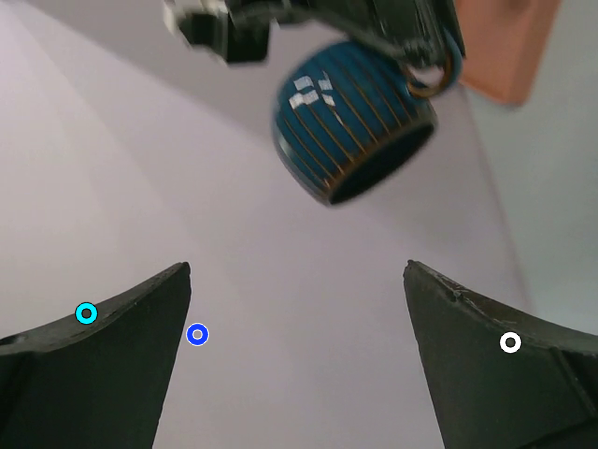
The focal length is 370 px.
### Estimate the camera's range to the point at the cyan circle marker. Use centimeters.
9.3

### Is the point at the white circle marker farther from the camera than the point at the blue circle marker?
nope

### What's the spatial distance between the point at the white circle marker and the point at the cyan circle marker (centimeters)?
10.0

